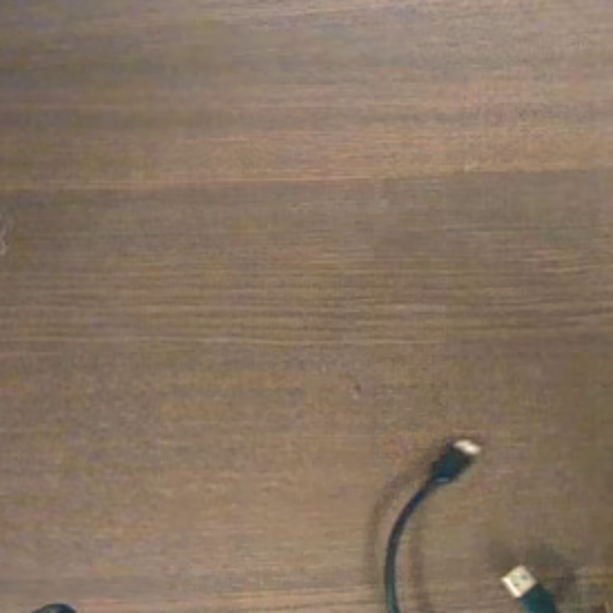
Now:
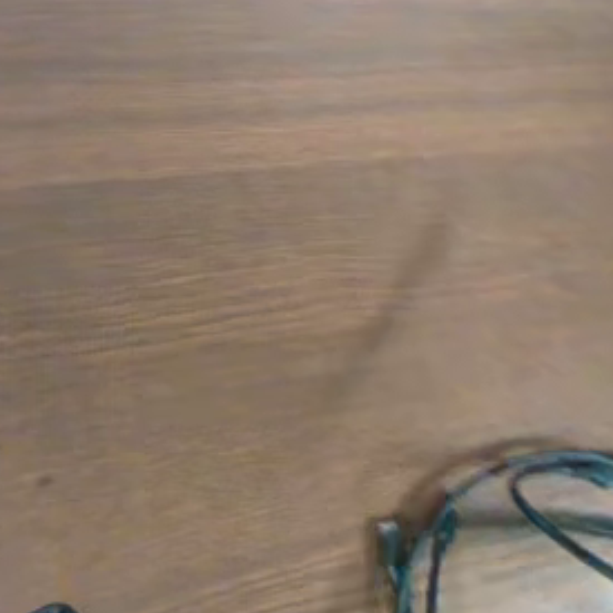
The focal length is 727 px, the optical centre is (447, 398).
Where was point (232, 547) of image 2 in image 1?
[576, 538]
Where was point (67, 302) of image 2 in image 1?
[461, 280]
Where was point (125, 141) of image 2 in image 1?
[530, 134]
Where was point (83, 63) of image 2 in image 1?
[503, 60]
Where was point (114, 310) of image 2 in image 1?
[500, 293]
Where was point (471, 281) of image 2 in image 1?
out of view
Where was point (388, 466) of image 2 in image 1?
out of view
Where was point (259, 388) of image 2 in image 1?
out of view
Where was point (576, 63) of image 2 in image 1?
out of view
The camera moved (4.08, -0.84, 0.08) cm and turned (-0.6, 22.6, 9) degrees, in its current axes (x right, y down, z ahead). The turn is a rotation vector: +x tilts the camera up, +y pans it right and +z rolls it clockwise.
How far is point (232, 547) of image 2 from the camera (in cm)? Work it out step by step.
Same point in image 1: (576, 538)
Lens distortion: small
Without the rotation = (576, 538) rotated by (0.6, -22.6, -9) degrees = (307, 531)
Disparity in x = 307 - 232 = 75 px
Pixels from centre = 307 - 447 = -140 px
Depth = (focal length * move right - pixels from centre * move ahead) / disparity = (727 * 4.08 - (-140) * 0.08) / 75 = (2966.16 - (-11.2)) / 75 = 2977.36 / 75 = 39.7 cm
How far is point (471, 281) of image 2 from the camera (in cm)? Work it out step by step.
Same point in image 1: out of view, so can't triangulate
Depth by eye: about 46.7 cm
